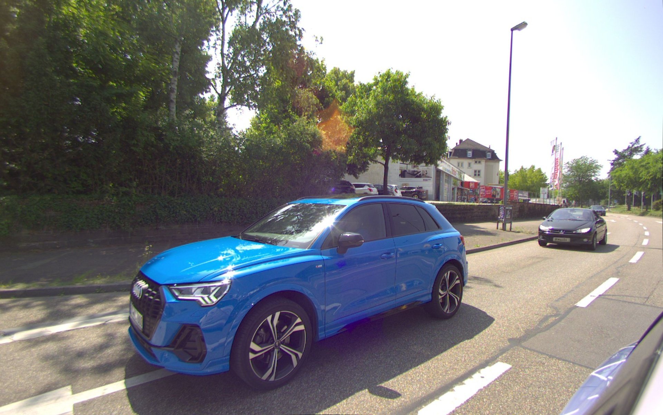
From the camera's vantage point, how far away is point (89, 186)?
9437 mm

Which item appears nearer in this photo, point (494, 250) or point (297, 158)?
point (494, 250)

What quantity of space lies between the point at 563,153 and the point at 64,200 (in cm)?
4490

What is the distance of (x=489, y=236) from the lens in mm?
13762

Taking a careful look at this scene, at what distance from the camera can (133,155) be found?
10.3 metres

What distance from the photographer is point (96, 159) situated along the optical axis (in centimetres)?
954

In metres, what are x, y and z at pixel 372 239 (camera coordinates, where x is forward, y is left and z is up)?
(4.12, -0.55, -0.41)

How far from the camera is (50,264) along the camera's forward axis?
705 centimetres

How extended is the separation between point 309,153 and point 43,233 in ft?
28.2

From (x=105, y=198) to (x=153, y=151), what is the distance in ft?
5.98

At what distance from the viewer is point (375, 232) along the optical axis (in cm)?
414

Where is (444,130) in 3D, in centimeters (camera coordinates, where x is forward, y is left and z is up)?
(1841, -631, 374)

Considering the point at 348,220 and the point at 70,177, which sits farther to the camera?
the point at 70,177

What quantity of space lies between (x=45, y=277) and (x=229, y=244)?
4.89 meters

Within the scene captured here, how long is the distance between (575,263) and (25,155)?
45.9 ft

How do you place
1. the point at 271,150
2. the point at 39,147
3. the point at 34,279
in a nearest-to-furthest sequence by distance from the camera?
1. the point at 34,279
2. the point at 39,147
3. the point at 271,150

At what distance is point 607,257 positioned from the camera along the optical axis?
961 cm

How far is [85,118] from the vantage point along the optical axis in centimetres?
841

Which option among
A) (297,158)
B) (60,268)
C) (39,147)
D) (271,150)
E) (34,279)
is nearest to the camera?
(34,279)

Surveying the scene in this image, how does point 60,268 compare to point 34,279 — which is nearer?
point 34,279

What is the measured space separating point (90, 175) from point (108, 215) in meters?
1.16

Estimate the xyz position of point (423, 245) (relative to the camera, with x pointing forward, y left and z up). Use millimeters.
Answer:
(4203, -1187, -490)

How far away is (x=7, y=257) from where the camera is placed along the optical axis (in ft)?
25.6
